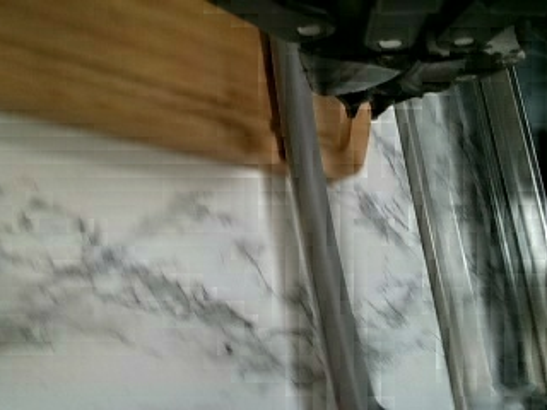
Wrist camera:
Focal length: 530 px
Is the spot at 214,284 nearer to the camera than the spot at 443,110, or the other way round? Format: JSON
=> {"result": "spot at 214,284"}
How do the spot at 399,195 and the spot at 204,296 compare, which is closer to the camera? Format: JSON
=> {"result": "spot at 204,296"}
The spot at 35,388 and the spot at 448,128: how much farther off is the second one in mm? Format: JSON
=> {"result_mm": 203}
